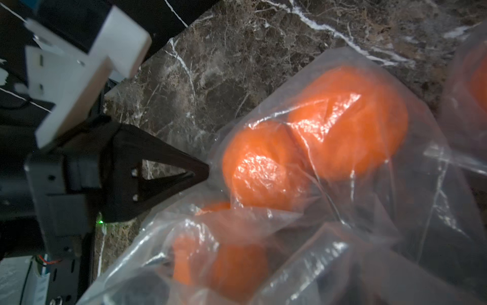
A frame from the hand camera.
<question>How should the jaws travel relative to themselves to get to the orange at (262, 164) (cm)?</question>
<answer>right: 1.5 centimeters; up: 2.5 centimeters; forward: 5.1 centimeters</answer>
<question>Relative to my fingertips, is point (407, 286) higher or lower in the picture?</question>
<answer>lower</answer>
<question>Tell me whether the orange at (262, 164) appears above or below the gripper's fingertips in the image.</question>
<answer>above</answer>
